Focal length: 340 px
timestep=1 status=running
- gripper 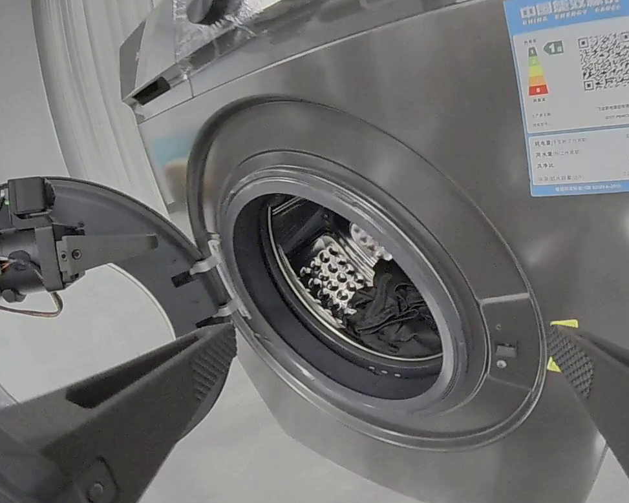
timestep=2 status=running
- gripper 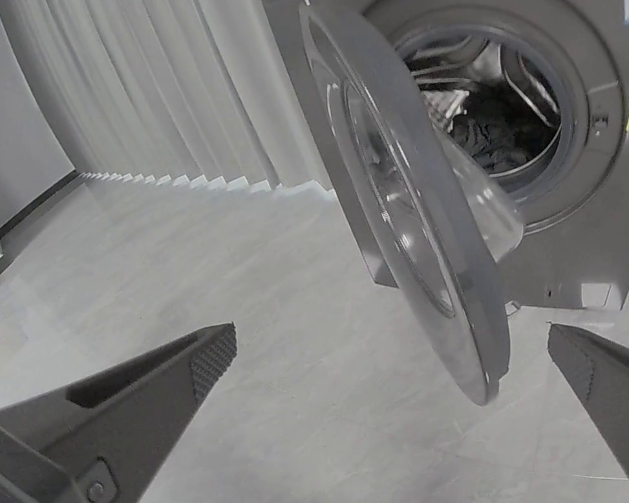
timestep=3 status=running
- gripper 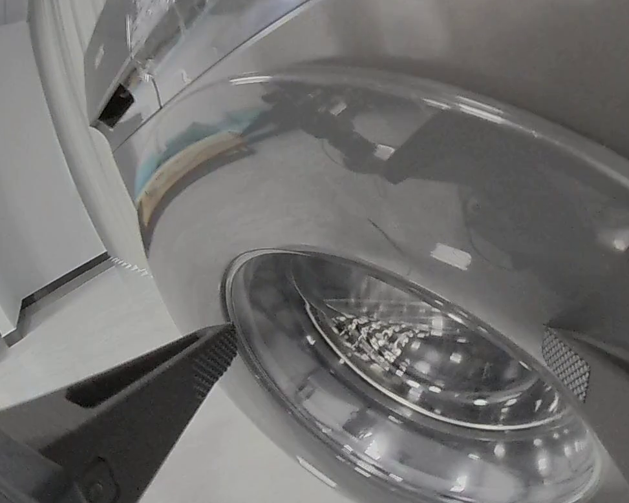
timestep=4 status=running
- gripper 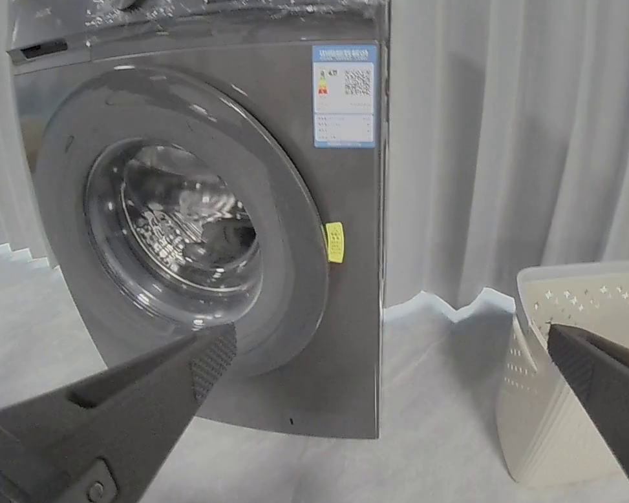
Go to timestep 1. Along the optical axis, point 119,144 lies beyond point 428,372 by 1.370 m.
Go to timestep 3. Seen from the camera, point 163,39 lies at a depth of 0.159 m.
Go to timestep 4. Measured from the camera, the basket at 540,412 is 0.415 m away.
